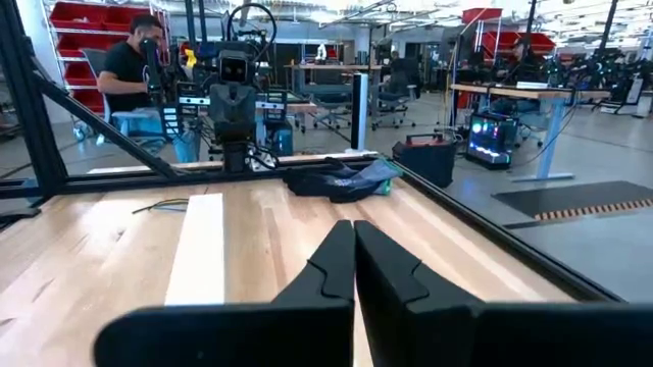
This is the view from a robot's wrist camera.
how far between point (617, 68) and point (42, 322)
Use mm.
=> roughly 4806 mm
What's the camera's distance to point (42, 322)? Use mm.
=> roughly 331 mm
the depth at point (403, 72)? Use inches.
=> roughly 163.6 in
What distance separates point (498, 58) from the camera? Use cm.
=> roughly 309.9 cm
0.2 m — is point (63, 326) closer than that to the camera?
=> no
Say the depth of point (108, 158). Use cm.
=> roughly 292.3 cm
